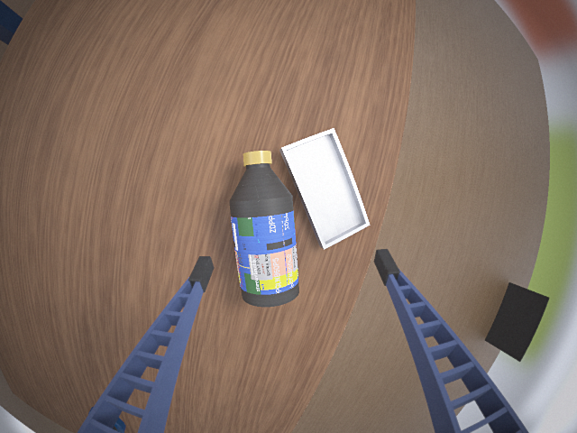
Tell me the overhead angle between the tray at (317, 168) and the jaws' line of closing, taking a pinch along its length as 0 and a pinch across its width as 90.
About 69°
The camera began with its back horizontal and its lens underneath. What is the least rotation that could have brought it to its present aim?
About 14°
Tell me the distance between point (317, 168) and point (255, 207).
About 11.2 cm
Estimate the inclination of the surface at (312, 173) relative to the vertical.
About 90°
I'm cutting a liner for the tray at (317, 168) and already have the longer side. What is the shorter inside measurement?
About 6.3 cm
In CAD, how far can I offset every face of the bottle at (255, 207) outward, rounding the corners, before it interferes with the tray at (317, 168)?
About 1.8 cm
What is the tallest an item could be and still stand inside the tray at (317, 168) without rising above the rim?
About 1.1 cm
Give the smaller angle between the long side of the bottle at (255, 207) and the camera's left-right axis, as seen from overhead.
About 85°
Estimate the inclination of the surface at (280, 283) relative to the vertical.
About 75°
